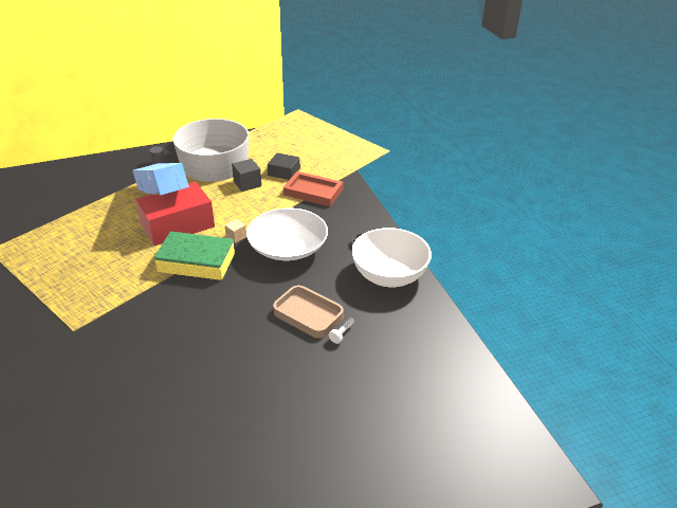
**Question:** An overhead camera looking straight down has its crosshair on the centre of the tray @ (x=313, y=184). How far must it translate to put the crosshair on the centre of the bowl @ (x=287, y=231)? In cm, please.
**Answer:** Roughly 16.3 cm.

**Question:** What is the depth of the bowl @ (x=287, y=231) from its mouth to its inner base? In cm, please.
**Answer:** Roughly 3.1 cm.

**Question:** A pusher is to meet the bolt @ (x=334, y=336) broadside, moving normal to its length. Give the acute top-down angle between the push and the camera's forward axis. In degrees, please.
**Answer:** Roughly 55°.

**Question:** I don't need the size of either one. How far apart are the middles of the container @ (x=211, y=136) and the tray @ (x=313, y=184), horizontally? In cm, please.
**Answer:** Roughly 20.7 cm.

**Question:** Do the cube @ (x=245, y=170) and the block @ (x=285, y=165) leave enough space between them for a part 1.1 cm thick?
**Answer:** Yes.

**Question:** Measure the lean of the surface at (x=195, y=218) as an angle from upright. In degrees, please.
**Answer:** Roughly 0°.

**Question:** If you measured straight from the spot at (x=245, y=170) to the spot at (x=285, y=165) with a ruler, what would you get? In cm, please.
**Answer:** Roughly 7.6 cm.

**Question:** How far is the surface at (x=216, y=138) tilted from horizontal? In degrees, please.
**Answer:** Roughly 83°.

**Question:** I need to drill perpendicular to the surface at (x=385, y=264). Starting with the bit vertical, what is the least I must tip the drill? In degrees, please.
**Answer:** Roughly 3°.

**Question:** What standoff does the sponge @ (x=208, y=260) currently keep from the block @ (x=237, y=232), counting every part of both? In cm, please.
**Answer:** Roughly 2.5 cm.

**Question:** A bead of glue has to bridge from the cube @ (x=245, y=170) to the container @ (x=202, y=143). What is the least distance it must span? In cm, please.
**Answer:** Roughly 0.9 cm.

